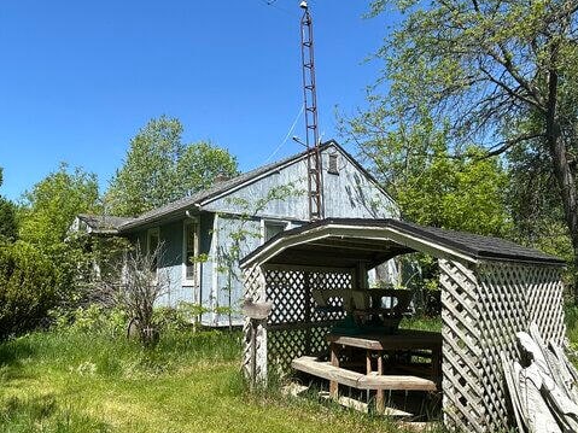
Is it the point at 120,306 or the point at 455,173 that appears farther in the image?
the point at 455,173

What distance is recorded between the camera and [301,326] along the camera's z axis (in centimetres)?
839

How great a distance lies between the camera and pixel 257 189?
16.0m

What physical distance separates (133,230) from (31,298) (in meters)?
6.58

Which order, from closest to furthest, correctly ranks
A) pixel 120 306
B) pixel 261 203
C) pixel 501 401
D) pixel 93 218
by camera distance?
pixel 501 401
pixel 120 306
pixel 261 203
pixel 93 218

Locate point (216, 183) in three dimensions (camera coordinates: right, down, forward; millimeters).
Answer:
(-2912, -1307, 20813)

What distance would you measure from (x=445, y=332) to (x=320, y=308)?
348cm

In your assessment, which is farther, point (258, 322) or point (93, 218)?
point (93, 218)

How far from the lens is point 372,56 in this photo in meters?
18.4

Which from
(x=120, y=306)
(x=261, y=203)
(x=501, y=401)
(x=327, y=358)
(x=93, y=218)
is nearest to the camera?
(x=501, y=401)

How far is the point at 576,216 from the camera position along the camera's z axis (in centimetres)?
1759

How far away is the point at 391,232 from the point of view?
602 centimetres

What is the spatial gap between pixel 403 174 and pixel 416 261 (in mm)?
3491

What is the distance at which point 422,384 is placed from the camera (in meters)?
6.19

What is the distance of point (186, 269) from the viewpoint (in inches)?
610

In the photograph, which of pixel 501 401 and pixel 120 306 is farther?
pixel 120 306

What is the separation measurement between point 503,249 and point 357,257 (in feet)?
10.6

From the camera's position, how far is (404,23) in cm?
1752

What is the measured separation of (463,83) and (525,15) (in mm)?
2469

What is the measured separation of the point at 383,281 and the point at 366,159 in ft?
18.4

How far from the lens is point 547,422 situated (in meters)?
4.74

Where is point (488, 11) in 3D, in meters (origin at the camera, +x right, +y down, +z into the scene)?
(6.22, -6.42, 16.71)

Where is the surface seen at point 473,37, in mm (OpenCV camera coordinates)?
(5426, -5260, 15695)
